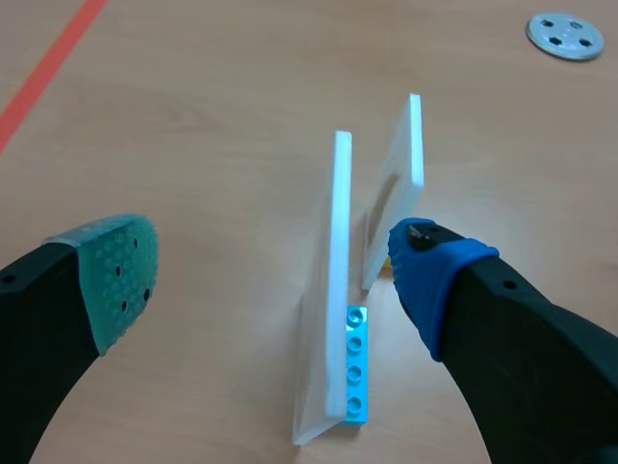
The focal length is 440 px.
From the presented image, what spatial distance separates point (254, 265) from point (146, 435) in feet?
0.396

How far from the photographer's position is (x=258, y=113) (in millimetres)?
379

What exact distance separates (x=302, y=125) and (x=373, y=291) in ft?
0.528

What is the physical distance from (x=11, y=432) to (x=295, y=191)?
0.271m

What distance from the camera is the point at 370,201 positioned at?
33.7 centimetres

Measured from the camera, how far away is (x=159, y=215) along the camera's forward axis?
320mm

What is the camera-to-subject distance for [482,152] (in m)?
0.375

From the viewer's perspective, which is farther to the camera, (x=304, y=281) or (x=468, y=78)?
(x=468, y=78)

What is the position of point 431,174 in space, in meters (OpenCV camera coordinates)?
(0.101, -0.047, 0.359)

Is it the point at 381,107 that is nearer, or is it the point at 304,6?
the point at 381,107

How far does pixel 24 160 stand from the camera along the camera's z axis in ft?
1.097

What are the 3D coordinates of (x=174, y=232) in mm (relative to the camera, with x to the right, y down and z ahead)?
(-96, 0, 314)

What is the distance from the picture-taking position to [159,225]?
316mm

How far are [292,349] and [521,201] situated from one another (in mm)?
219

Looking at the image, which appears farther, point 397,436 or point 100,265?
point 397,436

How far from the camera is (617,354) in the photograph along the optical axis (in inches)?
2.66

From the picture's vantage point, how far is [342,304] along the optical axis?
0.128m

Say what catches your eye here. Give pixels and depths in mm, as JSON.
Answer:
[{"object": "small blue studded brick", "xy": [357, 366], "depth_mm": 257}]
